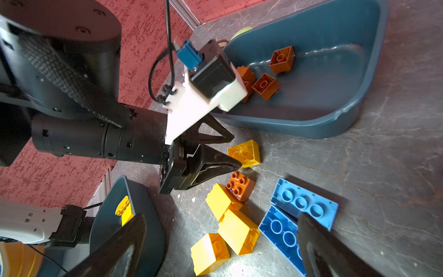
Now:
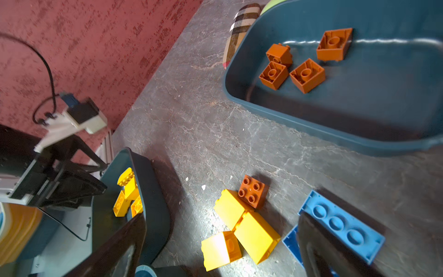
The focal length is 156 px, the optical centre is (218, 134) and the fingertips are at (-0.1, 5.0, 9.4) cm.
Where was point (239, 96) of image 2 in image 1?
[216, 112]
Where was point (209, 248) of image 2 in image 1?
[197, 252]
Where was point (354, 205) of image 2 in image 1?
[315, 184]
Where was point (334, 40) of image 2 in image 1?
[281, 56]
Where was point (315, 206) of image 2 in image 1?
[284, 191]
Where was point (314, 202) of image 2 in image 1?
[283, 189]
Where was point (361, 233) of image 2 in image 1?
[321, 206]
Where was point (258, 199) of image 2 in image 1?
[242, 192]
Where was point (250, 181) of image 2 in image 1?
[237, 175]
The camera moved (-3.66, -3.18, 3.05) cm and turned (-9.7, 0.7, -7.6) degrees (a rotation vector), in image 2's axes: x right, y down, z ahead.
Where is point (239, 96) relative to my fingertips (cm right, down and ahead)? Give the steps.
In image 1: (216, 112)
Lens distortion: small
Corrected for the turn = (216, 112) rotated by (9.7, -0.7, 7.6) degrees = (219, 84)
Parallax in x = 219 − 239 = -20 px
Pixels from centre = 219 − 218 = 1 px
Depth = (focal length × move right − pixels from centre × move ahead) / parallax = (156 × (-3.66) − 1 × 3.05) / (-20) = (-570.96 − 3.05) / (-20) = -574.01 / (-20) = 28.7 cm
Right of the camera ≈ 3.9 cm
Down from the camera ≈ -6.5 cm
From the fingertips = (right, down, depth) − fingertips = (3.9, -6.5, 28.7) − (-0.1, 5.0, 9.4) = (4.0, -11.5, 19.3) cm
Between the fingers? no
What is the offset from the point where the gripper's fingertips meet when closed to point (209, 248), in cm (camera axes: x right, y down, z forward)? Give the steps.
In image 1: (197, 252)
Lens distortion: small
Corrected for the turn = (197, 252) rotated by (9.7, -0.7, 7.6) degrees = (185, 212)
Parallax in y = 212 − 248 = -36 px
Pixels from centre = 212 − 134 = 78 px
Depth = (focal length × move down − pixels from centre × move ahead) / parallax = (156 × (-3.18) − 78 × 3.05) / (-36) = (-496.08 − 237.9) / (-36) = -733.98 / (-36) = 20.4 cm
Right of the camera ≈ -1.2 cm
Down from the camera ≈ 14.1 cm
From the fingertips = (right, down, depth) − fingertips = (-1.2, 14.1, 20.4) − (-0.1, 5.0, 9.4) = (-1.1, 9.1, 11.0) cm
Between the fingers? no
